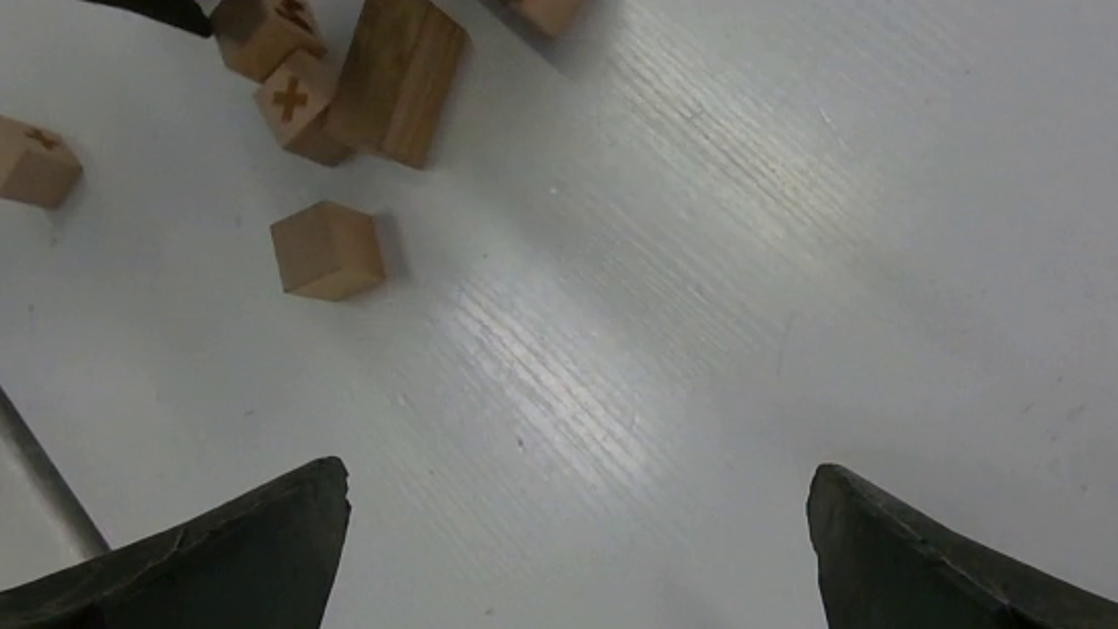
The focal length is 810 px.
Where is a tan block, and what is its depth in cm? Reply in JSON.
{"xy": [23, 163], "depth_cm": 38.9}
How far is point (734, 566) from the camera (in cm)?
28.2
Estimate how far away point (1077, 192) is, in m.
0.25
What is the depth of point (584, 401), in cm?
30.5
